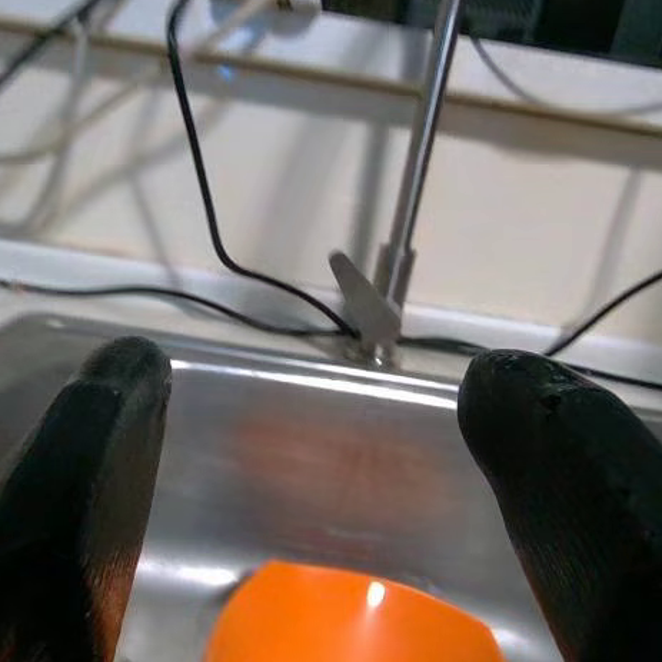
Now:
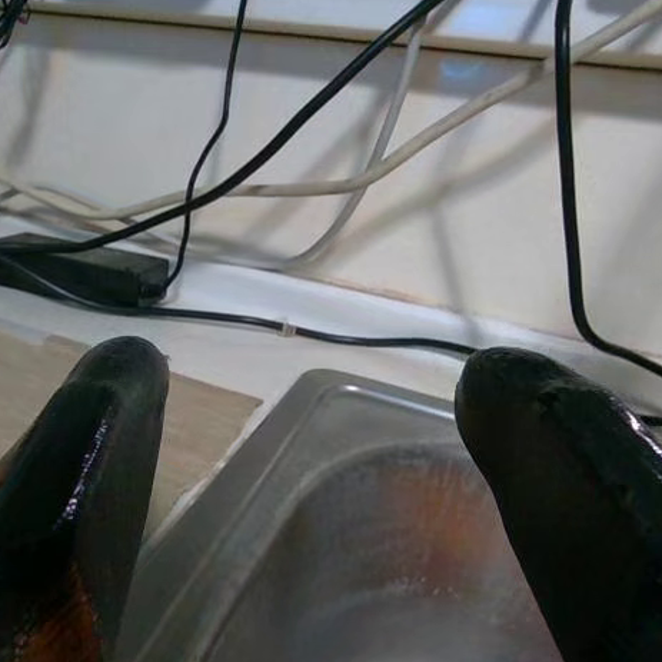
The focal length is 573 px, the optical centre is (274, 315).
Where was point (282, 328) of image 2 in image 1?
[9, 285]
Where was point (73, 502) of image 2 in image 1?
on the gripper
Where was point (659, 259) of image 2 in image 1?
[299, 211]
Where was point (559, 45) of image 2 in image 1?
[169, 44]
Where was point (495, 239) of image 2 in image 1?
[182, 201]
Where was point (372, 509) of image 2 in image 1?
hidden
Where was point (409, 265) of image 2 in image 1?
[119, 226]
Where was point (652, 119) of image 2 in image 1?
[278, 105]
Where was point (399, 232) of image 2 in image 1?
[107, 198]
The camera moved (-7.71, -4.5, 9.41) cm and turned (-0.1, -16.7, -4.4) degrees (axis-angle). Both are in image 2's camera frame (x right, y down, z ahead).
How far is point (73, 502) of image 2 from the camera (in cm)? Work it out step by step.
Same point in image 1: it moves with the camera, so can't triangulate
Estimated depth ~ 6.0 cm
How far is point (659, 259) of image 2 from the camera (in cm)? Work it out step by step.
Same point in image 1: (299, 211)
Lens distortion: small
Corrected for the turn = (299, 211) rotated by (0.1, 16.7, 4.4) degrees = (482, 213)
Shift in x = 482 - 659 = -177 px
Pixels from centre = 482 - 274 = 208 px
Depth = (focal length * move right - pixels from centre * move ahead) / shift = (573 * (-7.71) - 208 * 9.41) / (-177) = (-4417.83 - 1957.28) / (-177) = -6375.11 / (-177) = 36.0 cm
